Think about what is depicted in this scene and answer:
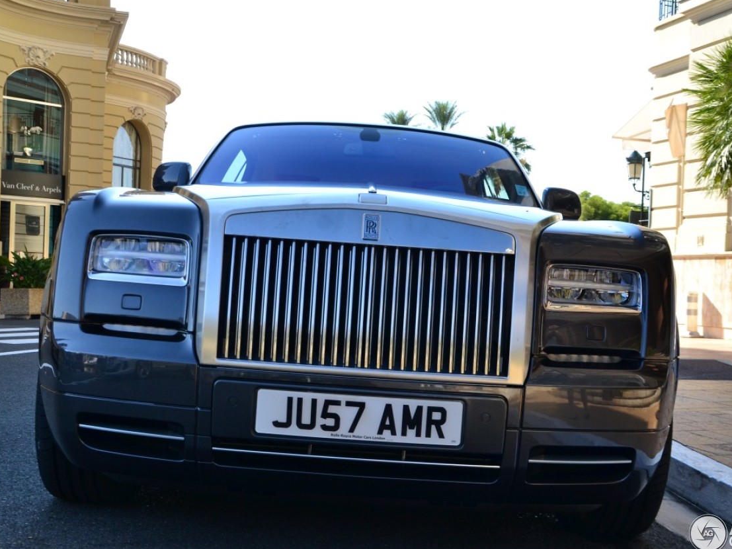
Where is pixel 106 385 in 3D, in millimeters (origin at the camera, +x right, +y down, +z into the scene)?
(-774, 333, 2904)

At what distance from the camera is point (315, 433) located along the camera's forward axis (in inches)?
112

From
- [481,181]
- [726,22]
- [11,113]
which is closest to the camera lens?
[481,181]

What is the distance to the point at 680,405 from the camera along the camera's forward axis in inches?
285

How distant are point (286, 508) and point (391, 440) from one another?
91cm

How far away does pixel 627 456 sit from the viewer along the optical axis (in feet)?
9.89

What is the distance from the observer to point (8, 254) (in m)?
25.3

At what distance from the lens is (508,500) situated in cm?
297

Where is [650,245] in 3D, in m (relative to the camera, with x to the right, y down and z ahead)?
(0.92, -0.10, 3.16)

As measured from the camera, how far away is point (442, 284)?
115 inches

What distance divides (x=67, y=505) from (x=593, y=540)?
1.89 metres

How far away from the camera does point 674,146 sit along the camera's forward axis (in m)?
19.0

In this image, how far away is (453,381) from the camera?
2.88 metres

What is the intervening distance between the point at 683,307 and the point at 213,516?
16.9m

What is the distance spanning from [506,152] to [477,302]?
6.67 ft

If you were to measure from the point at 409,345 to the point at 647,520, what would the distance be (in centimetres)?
117

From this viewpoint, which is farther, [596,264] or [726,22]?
[726,22]

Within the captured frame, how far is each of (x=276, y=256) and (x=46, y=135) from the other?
81.9 ft

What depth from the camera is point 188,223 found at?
3005mm

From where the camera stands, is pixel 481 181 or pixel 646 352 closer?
pixel 646 352

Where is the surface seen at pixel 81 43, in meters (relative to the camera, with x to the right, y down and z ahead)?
(-7.72, -6.25, 26.36)

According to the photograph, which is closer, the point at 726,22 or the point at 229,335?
the point at 229,335

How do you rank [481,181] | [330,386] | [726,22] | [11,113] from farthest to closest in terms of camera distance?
[11,113], [726,22], [481,181], [330,386]
